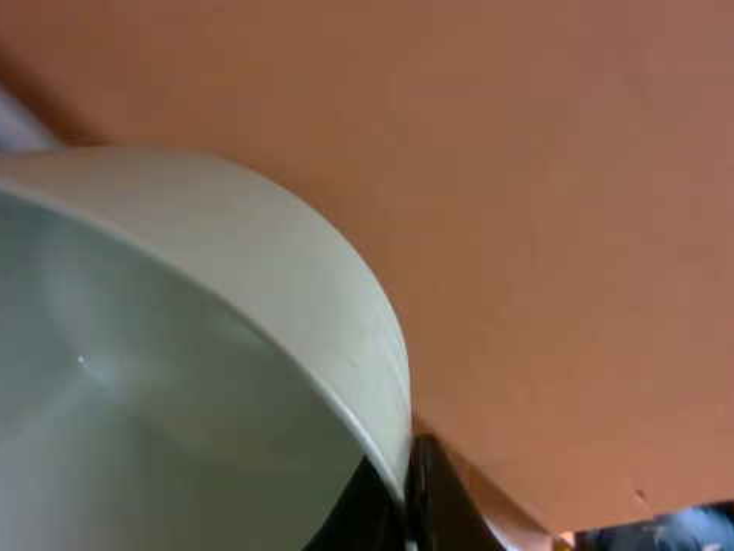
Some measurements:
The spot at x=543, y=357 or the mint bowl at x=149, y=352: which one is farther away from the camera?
The spot at x=543, y=357

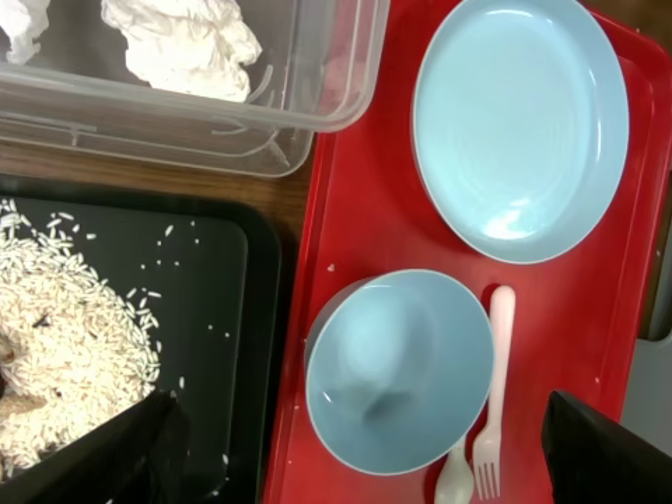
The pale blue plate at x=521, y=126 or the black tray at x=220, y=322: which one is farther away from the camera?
The pale blue plate

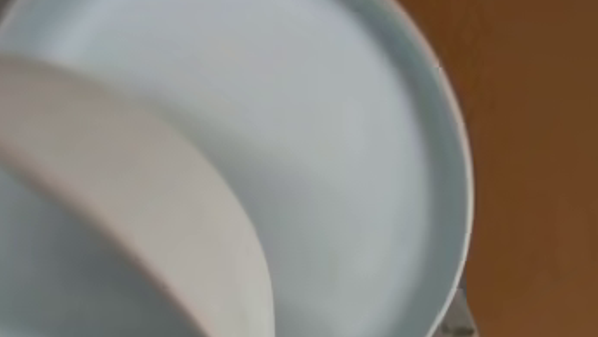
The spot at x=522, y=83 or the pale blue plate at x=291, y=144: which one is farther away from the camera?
The spot at x=522, y=83

